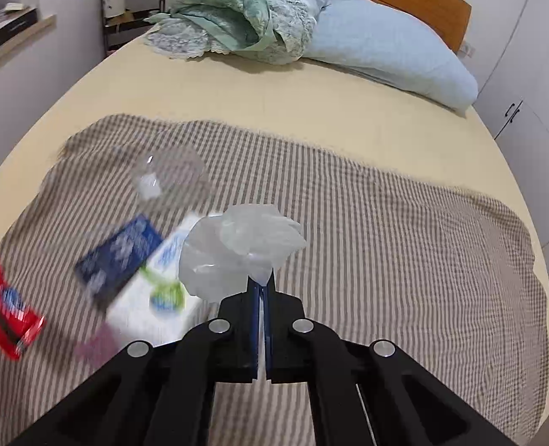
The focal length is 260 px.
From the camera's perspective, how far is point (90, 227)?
1.161 feet

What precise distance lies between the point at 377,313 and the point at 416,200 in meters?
0.307

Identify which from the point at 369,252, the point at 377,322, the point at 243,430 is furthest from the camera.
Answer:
the point at 369,252

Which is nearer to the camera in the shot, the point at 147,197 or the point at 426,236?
the point at 147,197

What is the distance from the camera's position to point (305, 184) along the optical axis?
499mm

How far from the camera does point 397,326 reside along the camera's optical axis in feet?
1.240

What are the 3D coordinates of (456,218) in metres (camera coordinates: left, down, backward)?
(-0.467, -0.007, -0.545)

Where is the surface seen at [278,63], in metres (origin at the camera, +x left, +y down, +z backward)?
(-0.020, -0.539, -0.758)

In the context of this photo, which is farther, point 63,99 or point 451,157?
point 451,157

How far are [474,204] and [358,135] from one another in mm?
410

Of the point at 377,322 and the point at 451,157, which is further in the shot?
the point at 451,157

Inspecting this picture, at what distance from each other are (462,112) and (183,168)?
4.402ft

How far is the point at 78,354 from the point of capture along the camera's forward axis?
25.5 centimetres

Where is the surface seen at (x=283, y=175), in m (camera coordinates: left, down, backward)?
(-0.019, -0.093, -0.500)

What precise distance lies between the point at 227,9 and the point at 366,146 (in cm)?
59.8

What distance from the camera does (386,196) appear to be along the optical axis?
1.742 ft

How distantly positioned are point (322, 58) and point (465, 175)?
66.8cm

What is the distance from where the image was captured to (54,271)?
303 millimetres

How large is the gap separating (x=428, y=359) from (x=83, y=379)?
54.6cm

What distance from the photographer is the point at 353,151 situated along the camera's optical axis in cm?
59.6

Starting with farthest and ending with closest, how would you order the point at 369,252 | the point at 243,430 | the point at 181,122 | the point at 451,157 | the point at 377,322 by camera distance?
1. the point at 451,157
2. the point at 181,122
3. the point at 369,252
4. the point at 377,322
5. the point at 243,430

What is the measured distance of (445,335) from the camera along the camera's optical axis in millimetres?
381

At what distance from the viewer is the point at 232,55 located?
2.510 feet
